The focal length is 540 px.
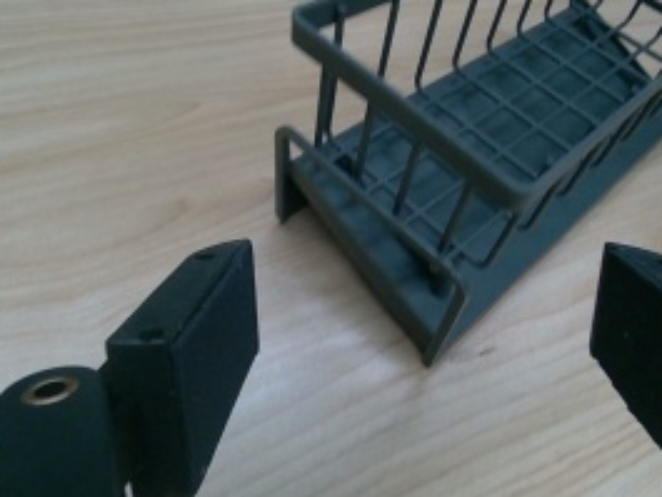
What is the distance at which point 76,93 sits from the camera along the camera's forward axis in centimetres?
28.0

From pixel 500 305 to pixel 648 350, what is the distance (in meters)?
0.156

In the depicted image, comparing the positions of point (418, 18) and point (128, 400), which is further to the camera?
point (418, 18)

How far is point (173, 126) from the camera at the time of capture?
0.275 metres

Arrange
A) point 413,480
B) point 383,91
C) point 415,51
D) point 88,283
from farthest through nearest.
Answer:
1. point 415,51
2. point 88,283
3. point 413,480
4. point 383,91

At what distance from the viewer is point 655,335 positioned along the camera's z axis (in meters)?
0.078

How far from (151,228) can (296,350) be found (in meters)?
0.083

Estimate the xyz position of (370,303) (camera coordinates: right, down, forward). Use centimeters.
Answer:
(1.7, 2.3, 22.8)

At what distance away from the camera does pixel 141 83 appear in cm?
28.9

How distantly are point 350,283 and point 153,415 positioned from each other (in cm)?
16.6

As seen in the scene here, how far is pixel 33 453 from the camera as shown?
0.187 ft

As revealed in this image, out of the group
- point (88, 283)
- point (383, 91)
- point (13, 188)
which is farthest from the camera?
point (13, 188)

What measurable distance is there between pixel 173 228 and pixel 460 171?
0.141m

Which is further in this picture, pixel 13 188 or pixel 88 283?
pixel 13 188

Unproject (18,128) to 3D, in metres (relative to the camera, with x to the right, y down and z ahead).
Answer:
(-0.144, -0.056, 0.263)

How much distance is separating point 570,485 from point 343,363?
96 mm

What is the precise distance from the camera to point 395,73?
318mm

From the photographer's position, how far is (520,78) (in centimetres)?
27.4

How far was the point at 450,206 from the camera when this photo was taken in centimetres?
21.6

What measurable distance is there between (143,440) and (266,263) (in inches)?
6.45

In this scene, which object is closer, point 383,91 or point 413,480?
point 383,91

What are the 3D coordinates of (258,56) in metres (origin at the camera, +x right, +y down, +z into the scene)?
(-0.041, -0.110, 0.314)

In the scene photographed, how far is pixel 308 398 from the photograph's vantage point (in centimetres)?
20.3
